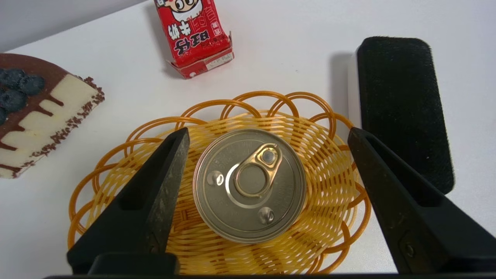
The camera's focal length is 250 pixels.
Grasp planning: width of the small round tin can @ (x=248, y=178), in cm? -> 6.6 centimeters.
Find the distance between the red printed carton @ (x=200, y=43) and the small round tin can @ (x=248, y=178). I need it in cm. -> 12.7 centimeters.
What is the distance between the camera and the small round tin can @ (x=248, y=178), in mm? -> 151 millimeters.
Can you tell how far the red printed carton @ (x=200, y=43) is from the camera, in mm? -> 210 millimeters.
